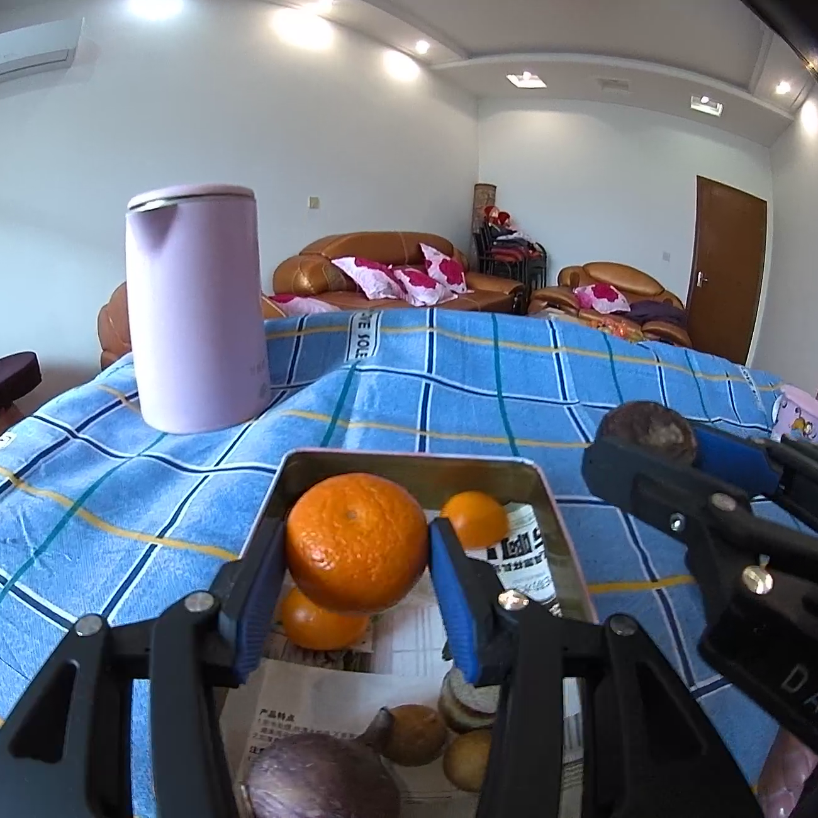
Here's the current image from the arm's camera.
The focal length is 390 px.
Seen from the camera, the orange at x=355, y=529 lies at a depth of 0.105 meters.
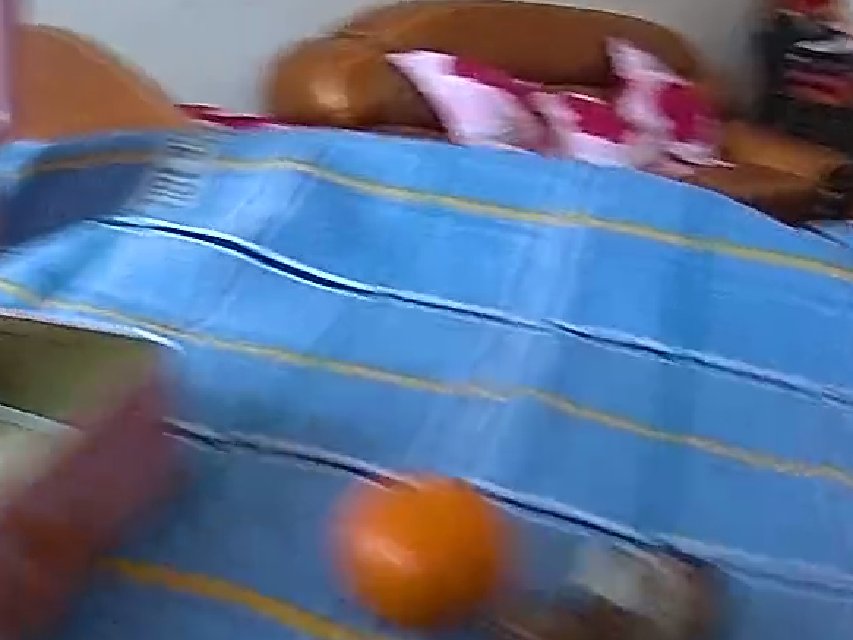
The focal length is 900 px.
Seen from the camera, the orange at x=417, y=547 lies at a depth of 0.232 meters.
